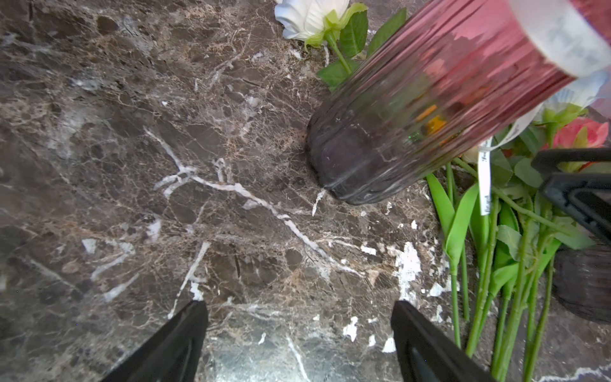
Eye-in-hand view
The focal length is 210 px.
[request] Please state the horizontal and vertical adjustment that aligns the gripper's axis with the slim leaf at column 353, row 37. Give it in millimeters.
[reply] 55 millimeters to the right, 119 millimeters up
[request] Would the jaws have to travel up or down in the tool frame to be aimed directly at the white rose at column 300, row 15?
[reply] up
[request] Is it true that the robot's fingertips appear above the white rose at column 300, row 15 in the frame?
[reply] no
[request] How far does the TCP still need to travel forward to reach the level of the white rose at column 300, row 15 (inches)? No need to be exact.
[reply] 7 inches
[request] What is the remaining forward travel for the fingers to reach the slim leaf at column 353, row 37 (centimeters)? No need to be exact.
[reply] 19 centimeters
